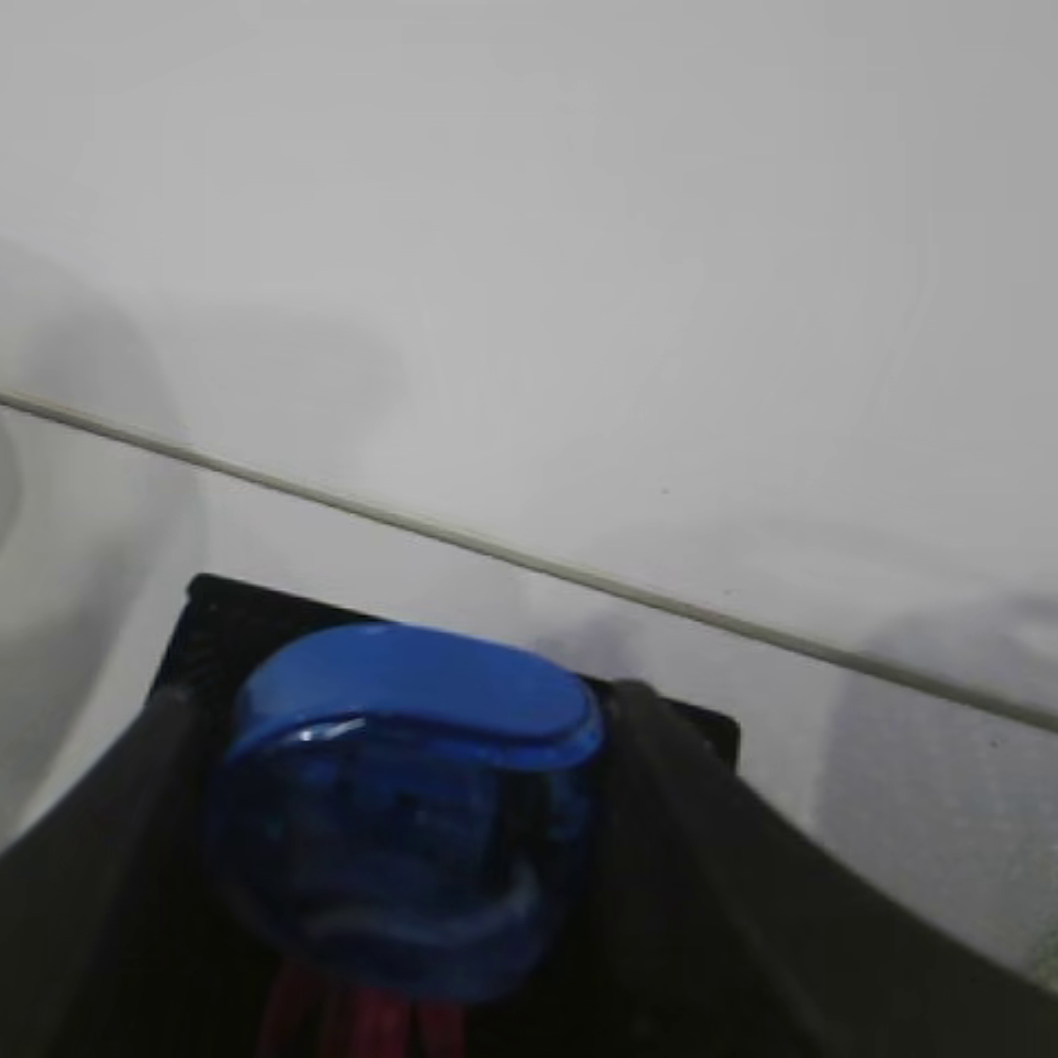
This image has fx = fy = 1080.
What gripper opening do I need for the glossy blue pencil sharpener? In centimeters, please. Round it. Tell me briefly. About 4 cm across.
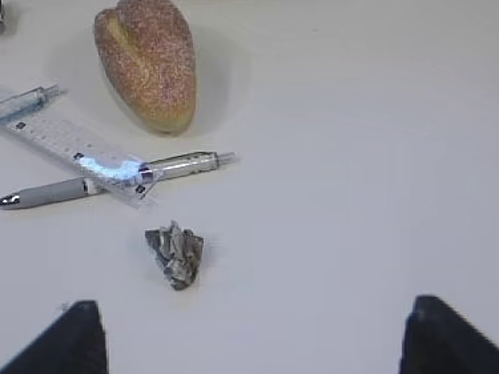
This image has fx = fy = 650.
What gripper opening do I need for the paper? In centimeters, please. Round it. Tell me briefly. About 3 cm across.
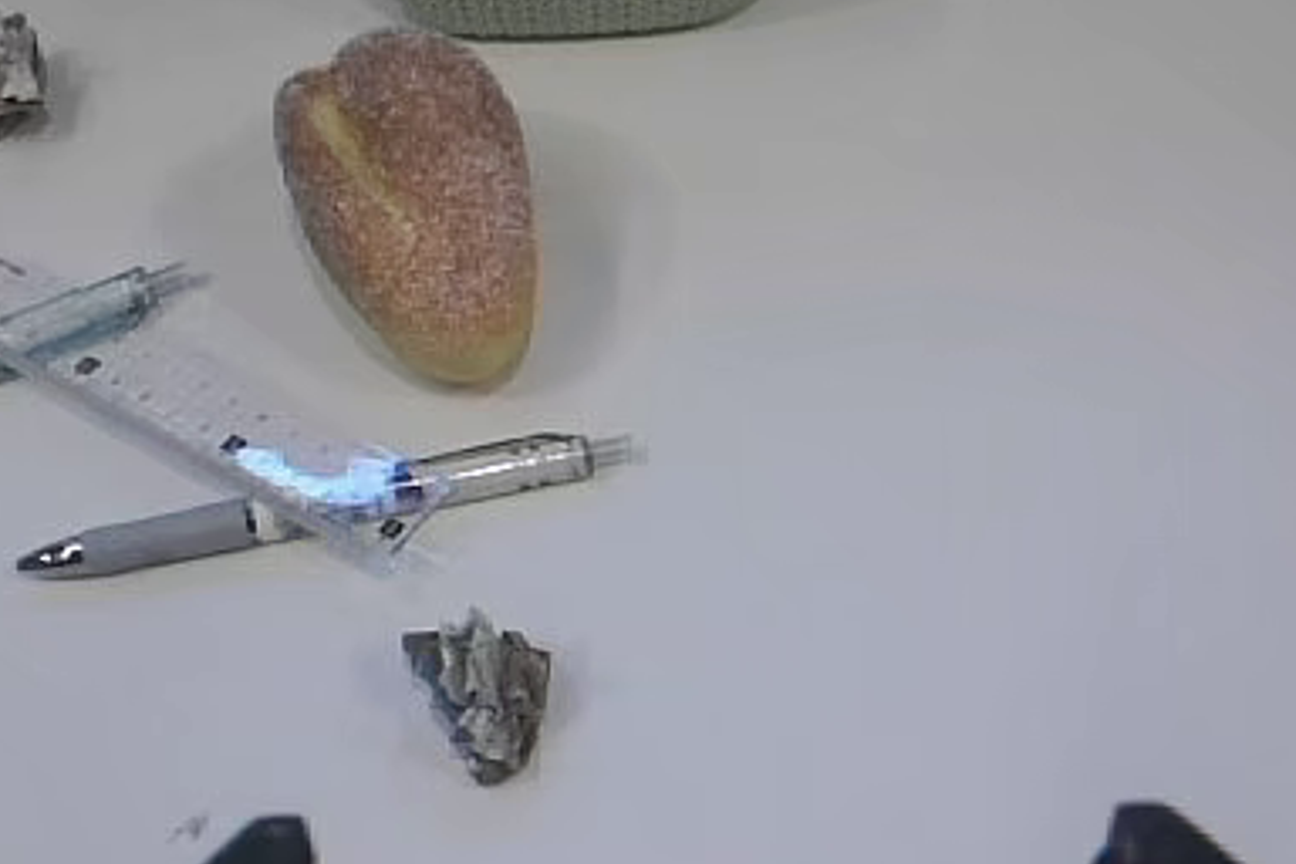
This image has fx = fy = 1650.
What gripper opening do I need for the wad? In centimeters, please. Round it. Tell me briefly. About 3 cm across.
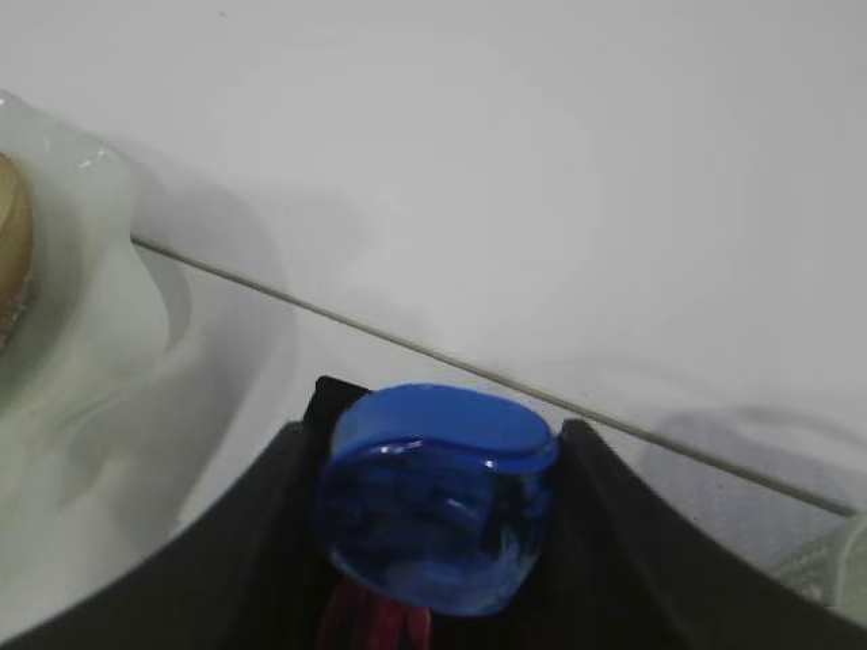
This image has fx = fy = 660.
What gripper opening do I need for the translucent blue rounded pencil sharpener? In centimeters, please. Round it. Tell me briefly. About 4 cm across.
